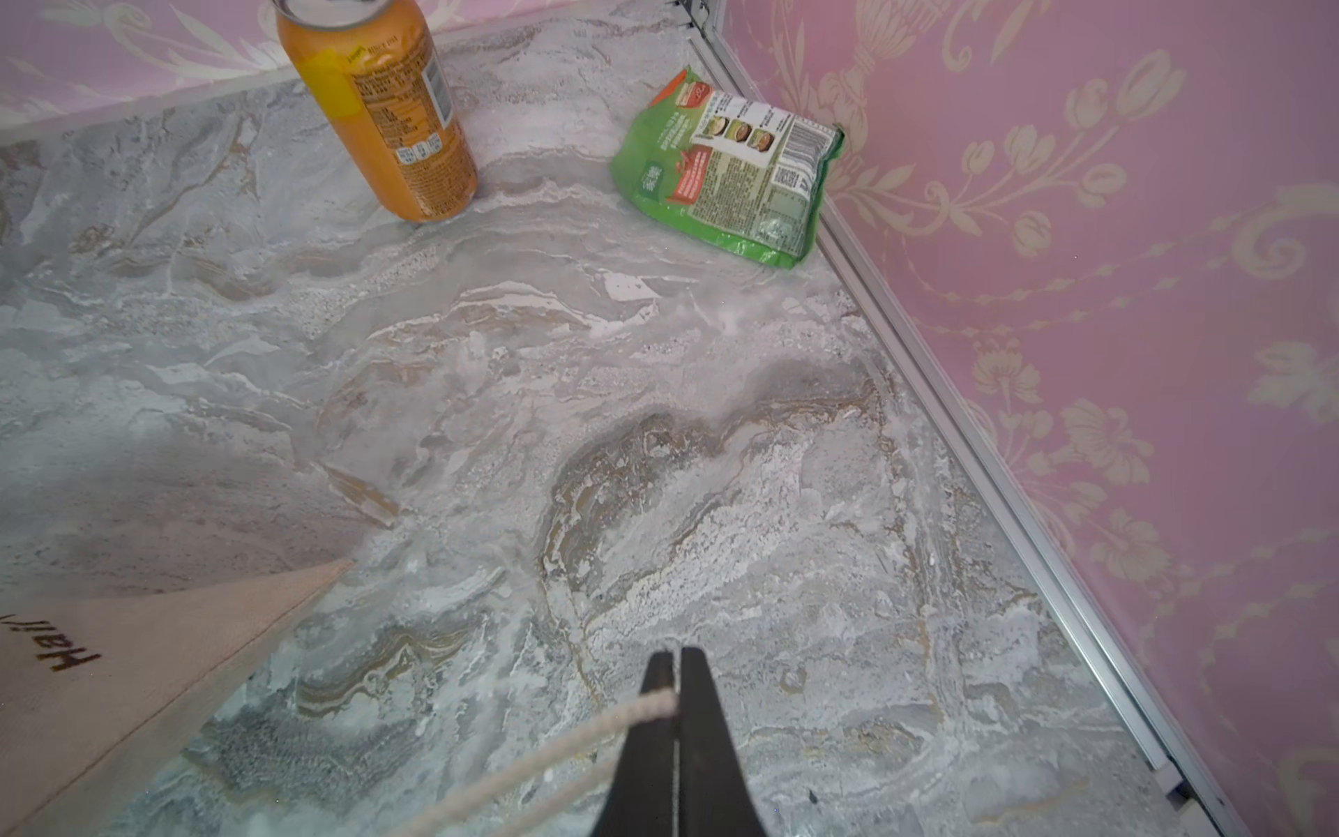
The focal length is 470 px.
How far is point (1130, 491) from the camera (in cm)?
27.2
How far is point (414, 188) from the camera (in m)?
0.278
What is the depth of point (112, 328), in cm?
26.9
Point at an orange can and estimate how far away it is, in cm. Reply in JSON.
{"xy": [360, 50], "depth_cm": 21.3}
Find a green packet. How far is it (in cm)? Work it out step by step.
Pixel: (718, 164)
Edges: (631, 129), (820, 203)
Size in pixels = √((820 − 631)² + (203 − 129)²) = 203 px
Physical size ≈ 14.3 cm
Distance from the camera = focal length × physical size / size in pixels = 470 × 14.3 / 203 = 33.1 cm
